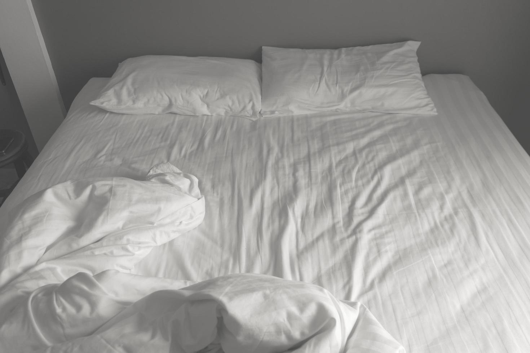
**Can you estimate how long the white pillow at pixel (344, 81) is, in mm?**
680 mm or so.

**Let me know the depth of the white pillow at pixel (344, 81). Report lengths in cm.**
It's roughly 302.9 cm from the lens.

